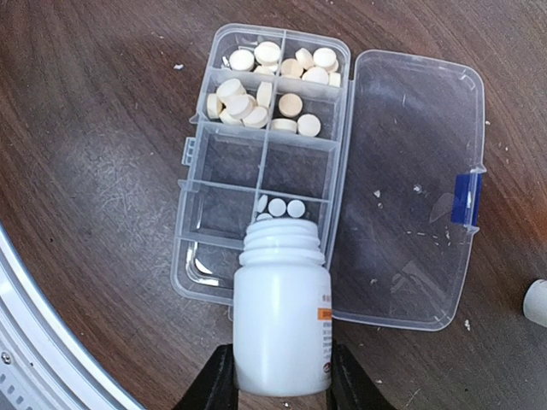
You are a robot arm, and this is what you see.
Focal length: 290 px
Would you say the surface at (217,212) sits under 10 cm away from the camera?
=> No
Depth of the surface at (121,309) from the viewer? Give it in cm.
=> 13.4
Along the viewing direction, how far away is the surface at (62,325)? Give it in cm.
=> 13.3
Check whether the distance from the camera to the surface at (86,128) is below 7 cm.
=> No
